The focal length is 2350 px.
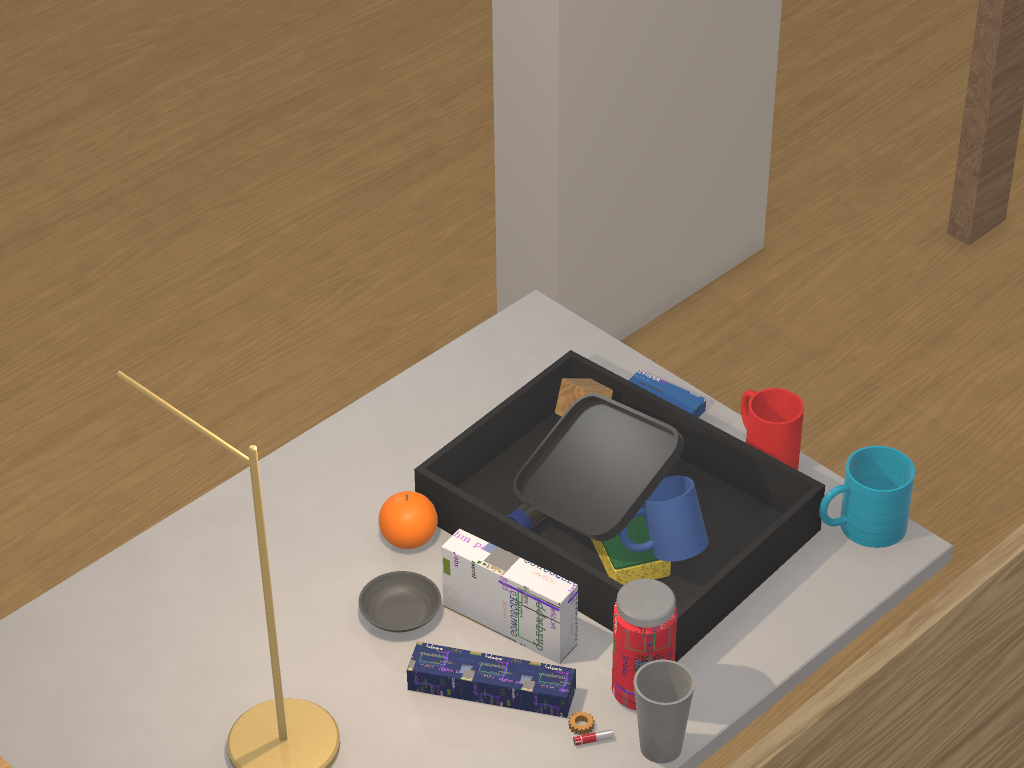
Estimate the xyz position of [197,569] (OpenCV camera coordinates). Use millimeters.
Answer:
(-381, 225, 2851)

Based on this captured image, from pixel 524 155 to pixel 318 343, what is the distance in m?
0.635

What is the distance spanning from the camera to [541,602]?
268.1 centimetres

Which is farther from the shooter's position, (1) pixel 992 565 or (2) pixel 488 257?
(2) pixel 488 257

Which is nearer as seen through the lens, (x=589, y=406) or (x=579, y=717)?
(x=579, y=717)

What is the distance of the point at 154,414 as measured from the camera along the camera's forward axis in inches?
174.14

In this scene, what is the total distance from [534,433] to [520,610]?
0.375 metres

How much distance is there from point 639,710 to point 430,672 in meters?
0.256

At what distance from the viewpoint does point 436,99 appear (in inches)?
205.99

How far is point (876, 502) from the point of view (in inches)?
111.11

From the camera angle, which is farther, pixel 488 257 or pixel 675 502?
pixel 488 257

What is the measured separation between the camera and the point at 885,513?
2833 millimetres

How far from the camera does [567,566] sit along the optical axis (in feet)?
9.055

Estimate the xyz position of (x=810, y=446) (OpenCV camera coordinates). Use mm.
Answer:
(551, 115, 4339)

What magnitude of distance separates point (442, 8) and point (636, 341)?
1.306 metres

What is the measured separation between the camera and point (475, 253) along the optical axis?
4.798 meters

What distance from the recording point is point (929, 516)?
419.3 cm
